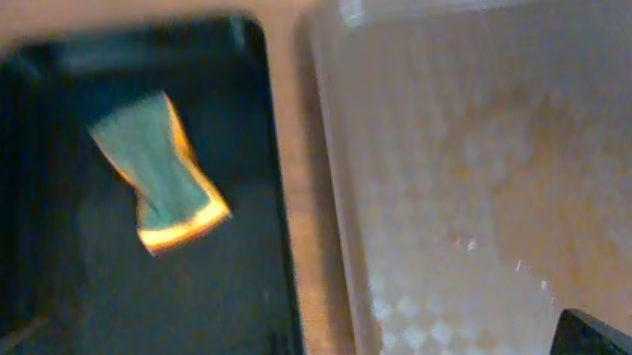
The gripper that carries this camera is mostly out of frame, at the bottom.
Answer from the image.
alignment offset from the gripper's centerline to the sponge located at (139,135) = Left by 11 centimeters; down by 5 centimeters
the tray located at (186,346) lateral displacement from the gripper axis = Left by 8 centimeters
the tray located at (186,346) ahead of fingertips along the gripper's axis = 15 centimeters
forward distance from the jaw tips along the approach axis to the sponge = 23 centimeters
